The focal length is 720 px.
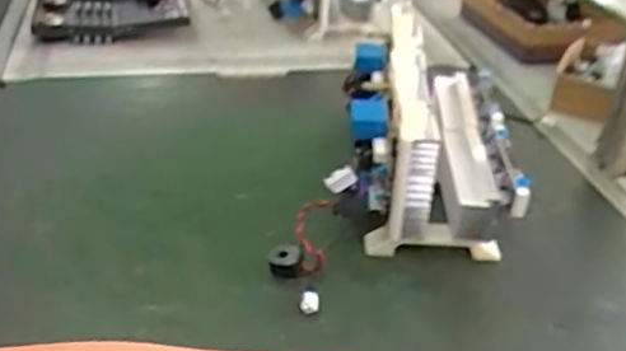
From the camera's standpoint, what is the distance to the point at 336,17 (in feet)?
3.173

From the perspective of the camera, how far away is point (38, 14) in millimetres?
949

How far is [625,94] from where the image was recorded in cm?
67.8

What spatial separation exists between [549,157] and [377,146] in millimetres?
300

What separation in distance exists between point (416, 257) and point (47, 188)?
0.366m

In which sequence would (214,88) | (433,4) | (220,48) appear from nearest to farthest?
(214,88)
(220,48)
(433,4)

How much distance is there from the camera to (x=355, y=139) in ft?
1.905

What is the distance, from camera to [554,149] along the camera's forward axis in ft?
2.540

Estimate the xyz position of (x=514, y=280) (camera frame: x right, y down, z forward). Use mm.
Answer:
(165, 86, 585)

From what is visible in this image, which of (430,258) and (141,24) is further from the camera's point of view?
(141,24)

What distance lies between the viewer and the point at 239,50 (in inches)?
38.71

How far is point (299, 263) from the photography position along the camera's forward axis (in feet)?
1.847

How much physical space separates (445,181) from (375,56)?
13.6 centimetres

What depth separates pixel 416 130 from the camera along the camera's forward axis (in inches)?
20.93

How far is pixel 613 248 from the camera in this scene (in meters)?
0.630

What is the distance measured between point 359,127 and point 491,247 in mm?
146

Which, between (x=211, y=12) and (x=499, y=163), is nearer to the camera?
(x=499, y=163)

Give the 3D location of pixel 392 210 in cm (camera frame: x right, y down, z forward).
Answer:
(6.2, 2.7, 56.0)

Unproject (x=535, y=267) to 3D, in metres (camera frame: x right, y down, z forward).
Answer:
(0.186, 0.077, 0.603)

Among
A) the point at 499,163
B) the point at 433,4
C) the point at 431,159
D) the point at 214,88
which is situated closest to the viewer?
the point at 431,159

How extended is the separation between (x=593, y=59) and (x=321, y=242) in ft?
1.669

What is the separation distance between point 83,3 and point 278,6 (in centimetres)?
28.2

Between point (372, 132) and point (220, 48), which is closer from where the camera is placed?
point (372, 132)
